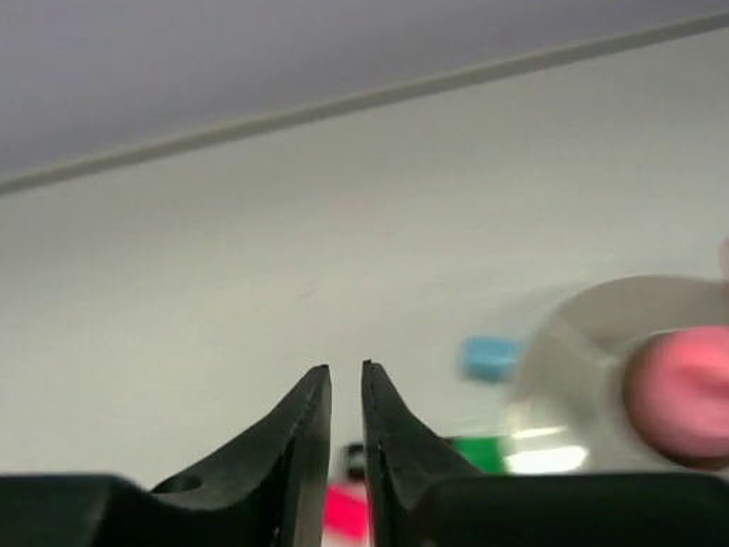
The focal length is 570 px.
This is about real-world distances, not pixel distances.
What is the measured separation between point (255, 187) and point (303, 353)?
18.1 cm

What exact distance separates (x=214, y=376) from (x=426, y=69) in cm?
34.7

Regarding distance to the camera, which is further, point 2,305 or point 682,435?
point 2,305

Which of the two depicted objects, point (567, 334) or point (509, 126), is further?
point (509, 126)

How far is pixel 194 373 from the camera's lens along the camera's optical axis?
41.9 centimetres

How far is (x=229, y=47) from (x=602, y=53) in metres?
0.336

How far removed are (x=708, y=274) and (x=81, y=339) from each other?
47.5 cm

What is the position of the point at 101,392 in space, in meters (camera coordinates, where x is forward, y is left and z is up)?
(0.429, 0.203, -0.092)

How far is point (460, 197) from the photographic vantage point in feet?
1.484

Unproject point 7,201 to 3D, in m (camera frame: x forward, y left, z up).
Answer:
(0.591, 0.375, 0.075)

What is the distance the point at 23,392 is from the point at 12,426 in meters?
0.028

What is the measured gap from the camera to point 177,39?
512 millimetres

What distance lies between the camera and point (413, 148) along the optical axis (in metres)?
0.495

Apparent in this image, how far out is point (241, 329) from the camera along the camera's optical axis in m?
0.431

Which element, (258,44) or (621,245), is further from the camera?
(258,44)

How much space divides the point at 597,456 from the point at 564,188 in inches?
9.84

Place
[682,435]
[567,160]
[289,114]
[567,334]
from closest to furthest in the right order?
[682,435] → [567,334] → [567,160] → [289,114]

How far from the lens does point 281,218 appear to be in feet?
1.592

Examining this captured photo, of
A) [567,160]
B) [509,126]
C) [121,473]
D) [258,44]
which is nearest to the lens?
[121,473]

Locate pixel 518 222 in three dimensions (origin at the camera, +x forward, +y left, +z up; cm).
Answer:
(42.6, -11.6, 3.8)

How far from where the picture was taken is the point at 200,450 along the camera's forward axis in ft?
1.255

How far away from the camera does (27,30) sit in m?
0.499

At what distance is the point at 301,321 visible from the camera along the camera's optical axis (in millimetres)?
423
